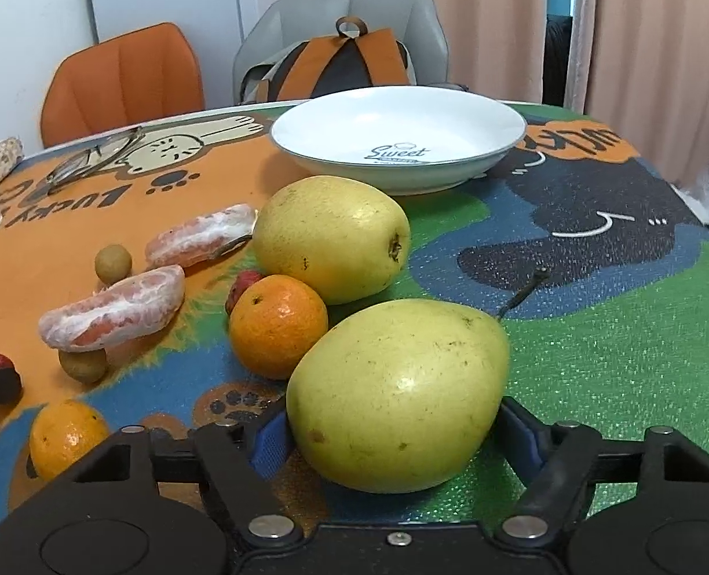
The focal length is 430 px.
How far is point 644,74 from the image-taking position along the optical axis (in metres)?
1.23

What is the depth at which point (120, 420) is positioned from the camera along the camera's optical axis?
0.558ft

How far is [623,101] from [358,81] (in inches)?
48.90

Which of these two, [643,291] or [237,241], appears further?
[237,241]

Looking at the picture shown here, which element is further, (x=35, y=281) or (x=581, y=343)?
(x=35, y=281)

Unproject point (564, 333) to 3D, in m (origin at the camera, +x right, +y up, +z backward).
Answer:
(0.098, -0.022, -0.186)

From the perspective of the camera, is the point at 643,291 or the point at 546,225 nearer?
the point at 643,291

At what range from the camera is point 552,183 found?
30.5cm

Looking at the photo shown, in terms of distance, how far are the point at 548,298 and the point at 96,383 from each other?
23.6 centimetres

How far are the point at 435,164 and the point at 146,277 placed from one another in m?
0.17

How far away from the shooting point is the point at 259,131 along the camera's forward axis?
1.458 feet

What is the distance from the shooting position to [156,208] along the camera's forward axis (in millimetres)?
328

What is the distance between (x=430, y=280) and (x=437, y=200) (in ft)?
0.29

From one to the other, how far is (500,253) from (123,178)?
1.234 ft

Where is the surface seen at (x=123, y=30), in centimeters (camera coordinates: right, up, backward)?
(-69.1, 74.2, -95.9)

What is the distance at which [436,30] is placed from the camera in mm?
729

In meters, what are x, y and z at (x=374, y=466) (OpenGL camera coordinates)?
(0.004, -0.045, -0.101)

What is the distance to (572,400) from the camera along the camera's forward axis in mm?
157

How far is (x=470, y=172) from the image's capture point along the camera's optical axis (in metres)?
0.27

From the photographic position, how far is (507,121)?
1.056ft

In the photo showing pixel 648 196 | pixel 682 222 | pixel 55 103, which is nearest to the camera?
pixel 682 222

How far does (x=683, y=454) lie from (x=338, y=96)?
0.40 meters

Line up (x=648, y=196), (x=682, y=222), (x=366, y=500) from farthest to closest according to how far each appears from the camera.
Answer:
(x=648, y=196) > (x=682, y=222) > (x=366, y=500)
